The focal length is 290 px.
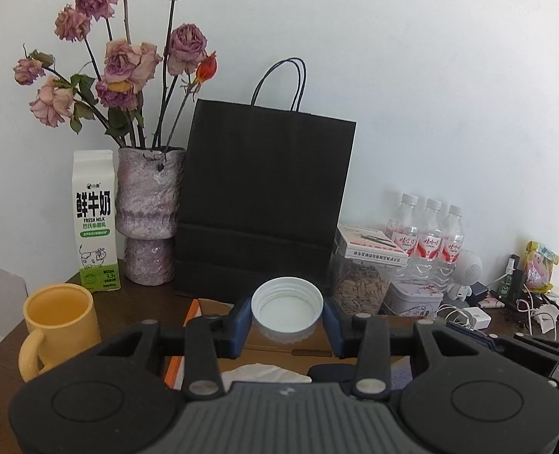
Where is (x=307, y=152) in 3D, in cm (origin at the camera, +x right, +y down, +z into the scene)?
(4.2, -11.4, 42.3)

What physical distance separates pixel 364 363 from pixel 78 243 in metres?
0.462

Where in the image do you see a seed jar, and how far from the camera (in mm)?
[363,284], 472 mm

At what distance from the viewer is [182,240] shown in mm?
454

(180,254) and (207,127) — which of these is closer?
(207,127)

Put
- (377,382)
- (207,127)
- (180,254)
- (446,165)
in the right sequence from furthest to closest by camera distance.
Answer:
(446,165) → (180,254) → (207,127) → (377,382)

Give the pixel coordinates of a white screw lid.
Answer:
(287,307)

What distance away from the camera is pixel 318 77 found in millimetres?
492

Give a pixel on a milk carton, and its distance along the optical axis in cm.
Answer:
(95, 219), 38.4 cm

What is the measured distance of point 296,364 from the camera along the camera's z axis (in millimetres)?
349

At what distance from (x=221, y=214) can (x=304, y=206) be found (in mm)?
131

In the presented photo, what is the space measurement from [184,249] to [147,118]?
26.9 cm

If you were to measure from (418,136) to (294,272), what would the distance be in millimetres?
378

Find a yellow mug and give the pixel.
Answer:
(59, 325)

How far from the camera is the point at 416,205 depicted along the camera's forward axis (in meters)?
0.539

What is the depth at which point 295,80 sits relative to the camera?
0.488m

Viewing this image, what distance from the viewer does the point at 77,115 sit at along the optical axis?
33.6cm

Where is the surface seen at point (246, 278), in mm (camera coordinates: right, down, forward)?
(-56, 87, 472)

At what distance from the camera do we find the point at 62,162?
0.509m

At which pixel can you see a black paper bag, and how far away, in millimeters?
(263,208), 445 millimeters

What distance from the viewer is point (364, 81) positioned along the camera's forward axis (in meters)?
0.495

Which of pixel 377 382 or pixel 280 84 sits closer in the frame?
pixel 377 382

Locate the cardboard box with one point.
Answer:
[198, 310]
